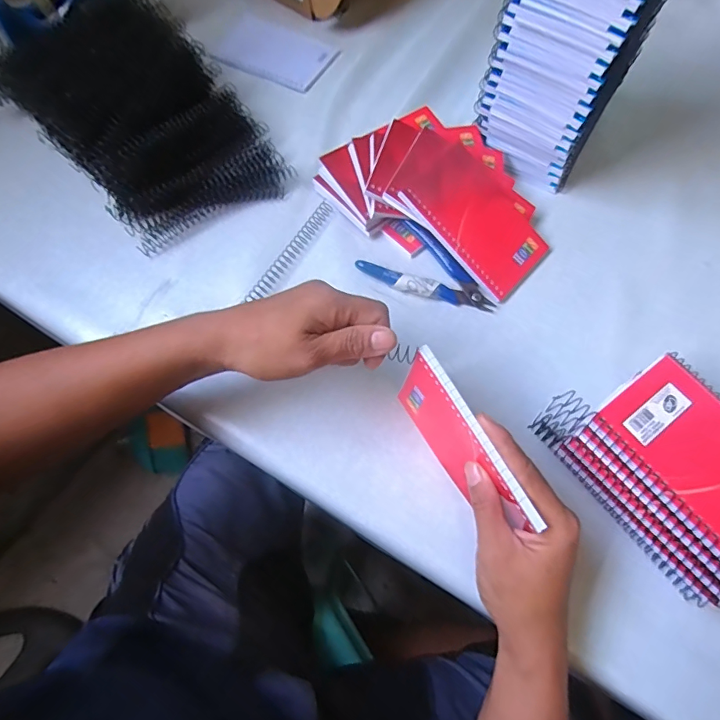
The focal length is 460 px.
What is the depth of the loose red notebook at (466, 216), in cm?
41.4
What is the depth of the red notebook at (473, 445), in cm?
31.6
